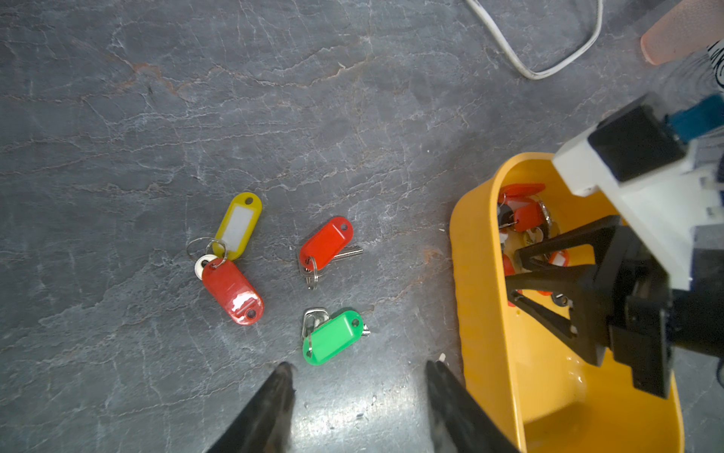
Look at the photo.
the surface at 164,418 z distance from camera ... 0.156 metres
estimated depth of the surface at 251,188 ... 0.191 metres
distance camera to the surface at 371,299 ... 0.206 metres
the surface at 88,325 depth estimate ... 0.152 metres
depth reading for the surface at 563,255 ... 0.246 metres
real distance the surface at 251,188 to the surface at 88,325 ... 0.123 metres
depth to the surface at 60,90 ... 0.165 metres
camera range to the surface at 283,355 ... 0.182 metres
